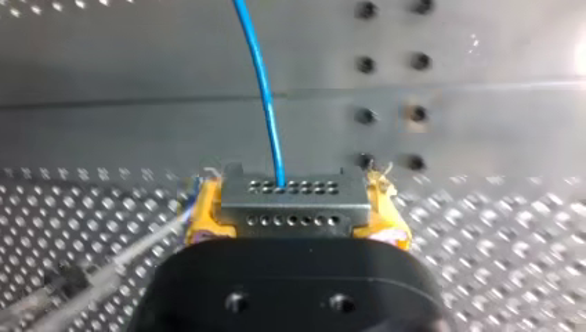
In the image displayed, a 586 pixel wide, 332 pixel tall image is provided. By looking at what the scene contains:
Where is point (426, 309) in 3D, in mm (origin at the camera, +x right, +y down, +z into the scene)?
(23, 24, 71)

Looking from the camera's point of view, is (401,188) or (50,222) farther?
(50,222)

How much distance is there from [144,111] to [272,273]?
254mm

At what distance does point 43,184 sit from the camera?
1.149 feet

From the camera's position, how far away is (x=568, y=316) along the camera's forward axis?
10.11 inches

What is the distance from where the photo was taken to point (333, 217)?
118mm

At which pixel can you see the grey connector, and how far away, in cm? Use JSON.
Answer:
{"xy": [295, 201], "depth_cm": 11.7}

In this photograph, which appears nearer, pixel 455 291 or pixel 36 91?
pixel 455 291

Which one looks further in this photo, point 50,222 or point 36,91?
point 50,222

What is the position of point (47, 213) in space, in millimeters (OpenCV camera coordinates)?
(-210, 37, 358)

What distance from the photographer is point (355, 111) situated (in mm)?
257

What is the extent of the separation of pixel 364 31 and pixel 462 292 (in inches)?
7.01

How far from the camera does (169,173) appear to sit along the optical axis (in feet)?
1.02

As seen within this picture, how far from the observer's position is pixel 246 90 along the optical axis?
0.27 m

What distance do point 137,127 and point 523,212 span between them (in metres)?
0.27

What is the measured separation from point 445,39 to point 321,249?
7.52 inches

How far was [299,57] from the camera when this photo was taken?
25.8cm

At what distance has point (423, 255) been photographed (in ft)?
0.89
